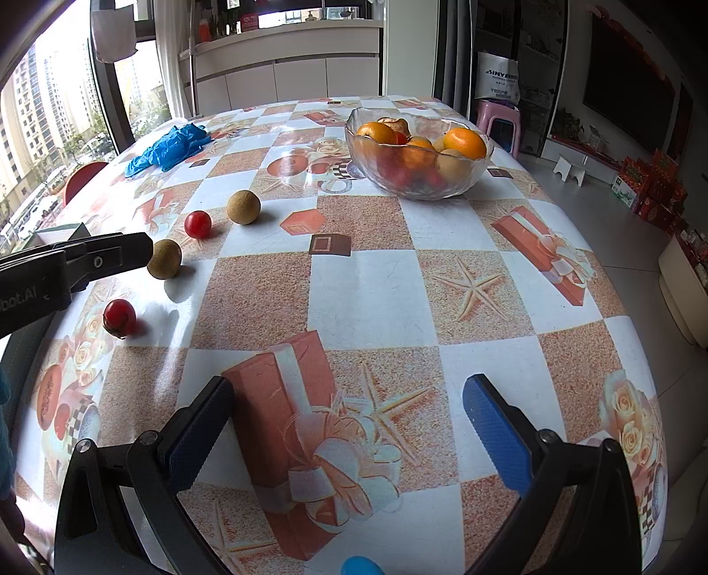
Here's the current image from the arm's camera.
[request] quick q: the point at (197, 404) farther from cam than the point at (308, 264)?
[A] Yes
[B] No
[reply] B
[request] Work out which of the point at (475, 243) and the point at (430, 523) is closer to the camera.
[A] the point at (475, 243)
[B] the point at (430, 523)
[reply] B
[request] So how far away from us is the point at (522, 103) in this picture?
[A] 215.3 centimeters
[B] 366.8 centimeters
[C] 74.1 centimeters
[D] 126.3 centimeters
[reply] D
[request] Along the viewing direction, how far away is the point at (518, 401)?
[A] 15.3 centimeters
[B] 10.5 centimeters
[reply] B
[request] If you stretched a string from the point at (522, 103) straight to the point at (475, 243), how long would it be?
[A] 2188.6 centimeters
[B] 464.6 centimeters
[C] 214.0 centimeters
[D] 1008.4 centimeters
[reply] C
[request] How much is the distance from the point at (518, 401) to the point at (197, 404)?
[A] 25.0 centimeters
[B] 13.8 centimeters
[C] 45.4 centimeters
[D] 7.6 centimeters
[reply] B
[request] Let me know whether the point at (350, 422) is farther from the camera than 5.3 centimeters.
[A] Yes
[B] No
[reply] A
